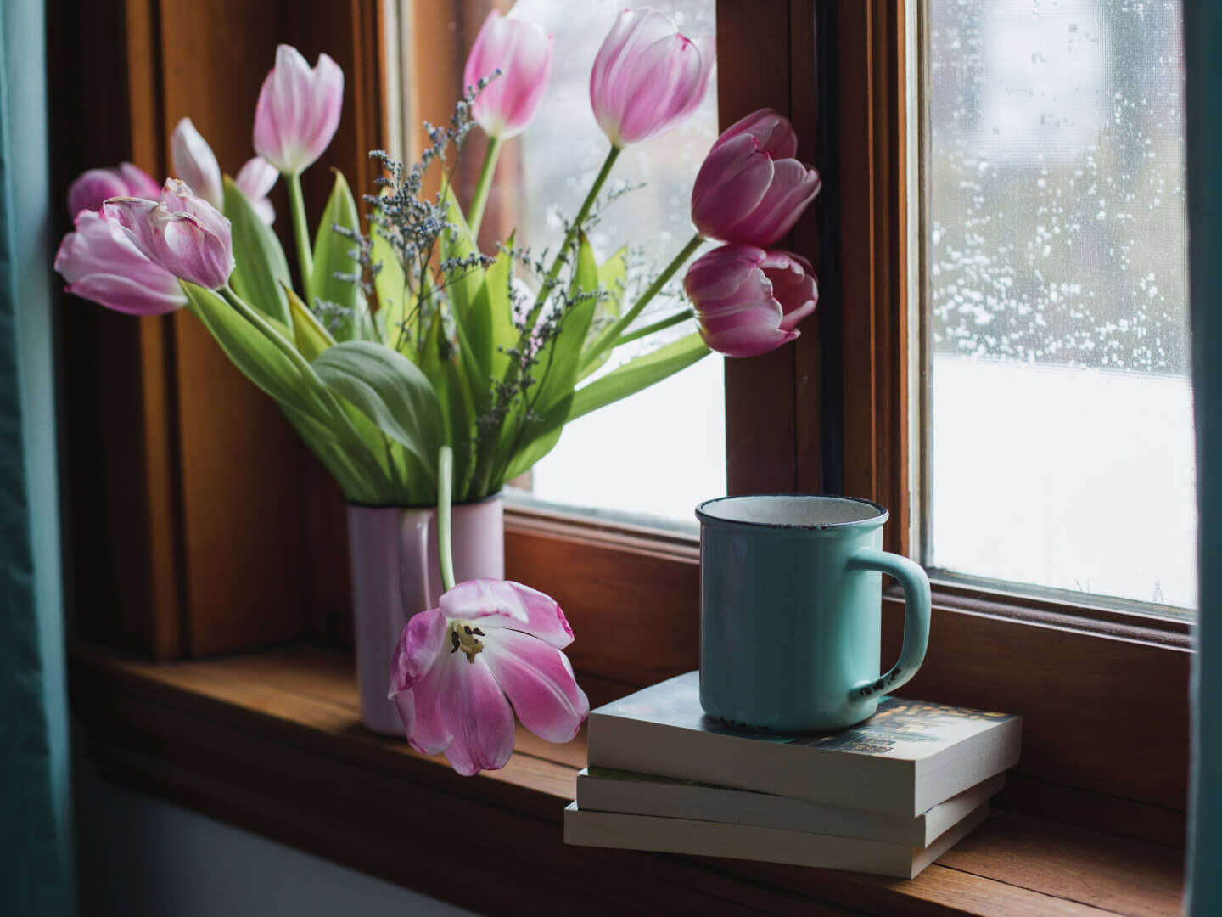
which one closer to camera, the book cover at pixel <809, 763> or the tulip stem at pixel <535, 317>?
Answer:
The book cover.
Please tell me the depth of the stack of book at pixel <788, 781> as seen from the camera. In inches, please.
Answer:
27.7 inches.
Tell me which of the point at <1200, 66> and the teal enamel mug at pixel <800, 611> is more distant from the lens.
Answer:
The teal enamel mug at pixel <800, 611>.
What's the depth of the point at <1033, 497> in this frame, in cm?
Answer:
78.0 centimetres.
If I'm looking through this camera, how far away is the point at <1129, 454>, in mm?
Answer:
750 millimetres.
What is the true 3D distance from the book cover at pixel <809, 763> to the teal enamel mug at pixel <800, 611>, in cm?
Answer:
6.0 centimetres.
